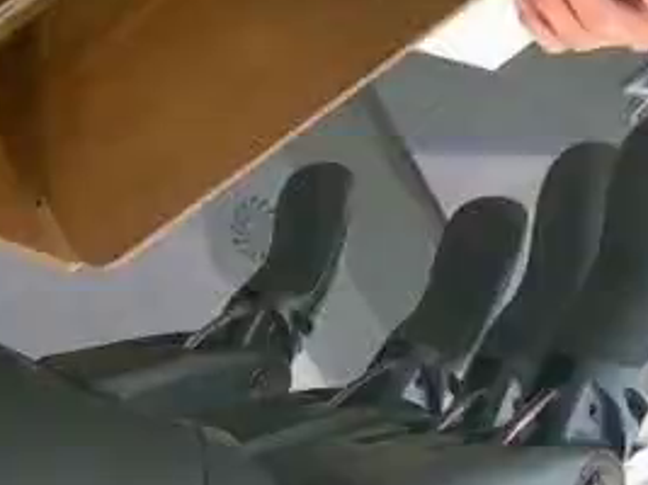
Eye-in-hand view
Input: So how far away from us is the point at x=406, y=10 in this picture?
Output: 216 mm
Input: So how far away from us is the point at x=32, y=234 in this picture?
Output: 257 mm
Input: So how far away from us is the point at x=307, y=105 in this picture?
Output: 228 mm
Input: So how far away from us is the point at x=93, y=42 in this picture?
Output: 263 mm
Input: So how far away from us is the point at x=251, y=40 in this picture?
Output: 237 mm
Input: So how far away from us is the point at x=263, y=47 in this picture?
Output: 236 mm
